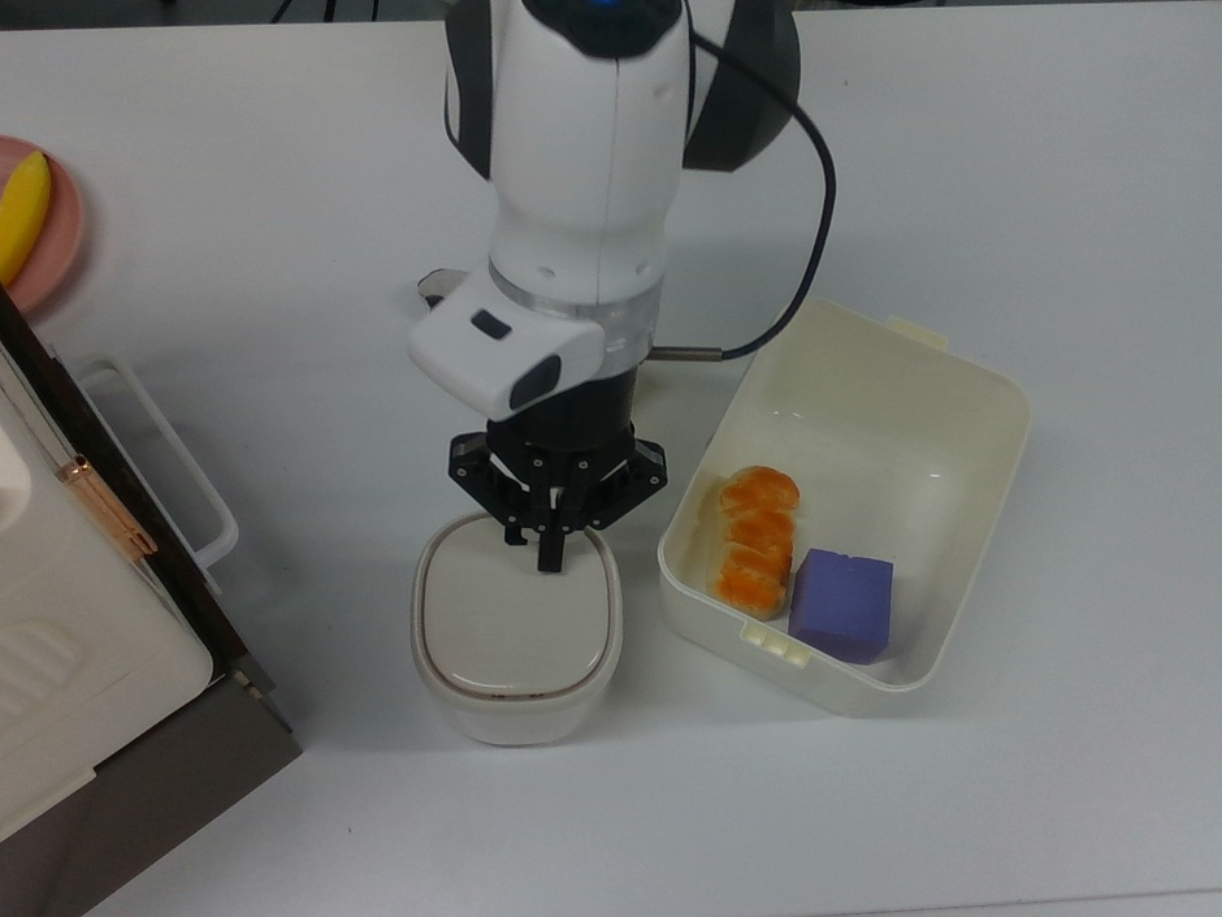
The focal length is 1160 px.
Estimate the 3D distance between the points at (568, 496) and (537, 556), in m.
0.062
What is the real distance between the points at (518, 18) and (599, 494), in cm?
30.0
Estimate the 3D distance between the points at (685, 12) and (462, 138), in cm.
13.3
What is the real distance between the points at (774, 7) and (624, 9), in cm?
13.1
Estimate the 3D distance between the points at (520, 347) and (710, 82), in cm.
16.5
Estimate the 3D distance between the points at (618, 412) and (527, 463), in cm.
6.6
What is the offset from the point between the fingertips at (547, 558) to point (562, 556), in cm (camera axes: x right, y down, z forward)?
0.9, -0.3, -1.1
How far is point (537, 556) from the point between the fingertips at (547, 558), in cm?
1.9
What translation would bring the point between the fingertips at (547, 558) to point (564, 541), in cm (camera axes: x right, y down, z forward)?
1.1, -1.2, -2.1
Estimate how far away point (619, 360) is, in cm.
57.3
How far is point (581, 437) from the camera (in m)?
0.610
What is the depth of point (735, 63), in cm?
56.9
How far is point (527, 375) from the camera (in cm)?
53.6
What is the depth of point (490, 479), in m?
0.673
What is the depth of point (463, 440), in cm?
67.0
